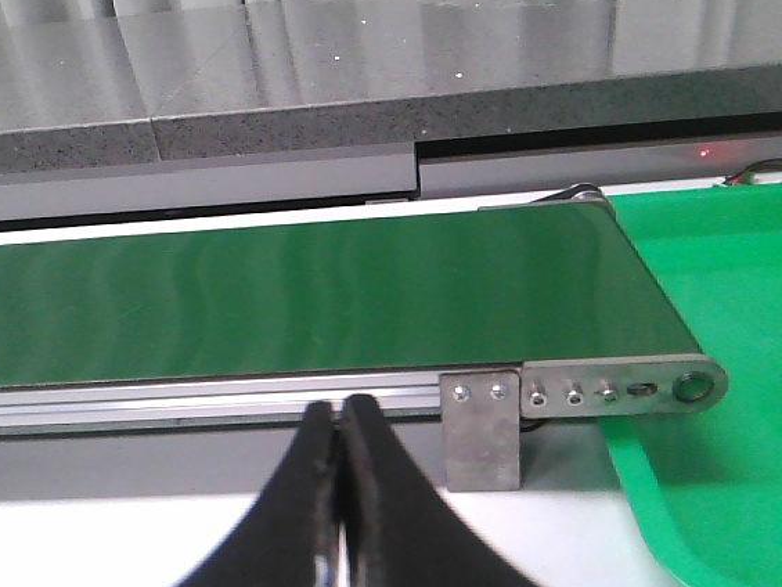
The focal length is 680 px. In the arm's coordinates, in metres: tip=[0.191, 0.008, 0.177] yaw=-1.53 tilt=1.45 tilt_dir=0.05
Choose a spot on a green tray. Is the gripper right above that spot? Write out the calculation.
Green tray: pixel (701, 474)
Going straight down, the gripper lands: below the picture
Gap right in the picture: about 0.148 m
Gap up in the picture: about 0.144 m
Picture right, in the arm's axes = (cos(yaw), sin(yaw)) = (cos(-1.53), sin(-1.53)) = (0.041, -0.999)
Picture up, in the arm's axes = (-sin(yaw), cos(yaw)) = (0.999, 0.041)
Move = gap right * picture right + gap up * picture up = 0.148 * (0.041, -0.999) + 0.144 * (0.999, 0.041) = (0.150, -0.142) m
Goal = tip + move = (0.191, 0.008) + (0.150, -0.142) = (0.341, -0.134) m
Distance to move = sqrt(0.150^2 + (-0.142)^2) = 0.207 m
Lined up (within 0.02 m)? 0.207 >= 0.02, so no
